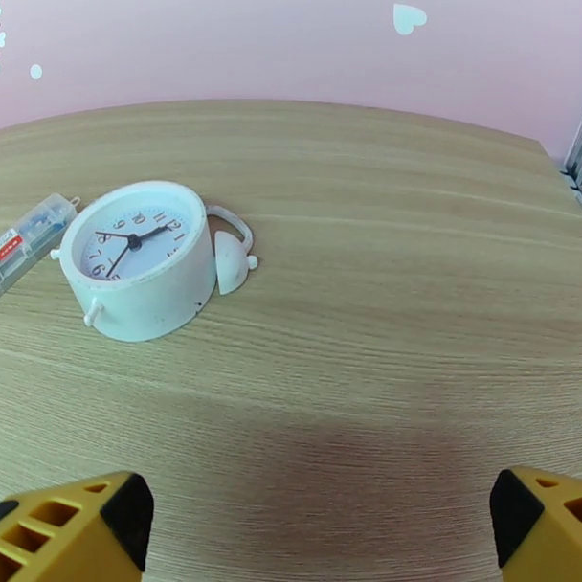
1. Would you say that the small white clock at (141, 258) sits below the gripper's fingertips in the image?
No.
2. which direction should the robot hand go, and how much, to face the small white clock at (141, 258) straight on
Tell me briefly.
Move 9.3 cm to the left and 1.6 cm up.
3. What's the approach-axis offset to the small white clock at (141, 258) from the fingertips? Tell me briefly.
The small white clock at (141, 258): 12.5 cm.
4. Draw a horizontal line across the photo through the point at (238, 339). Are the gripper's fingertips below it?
Yes.
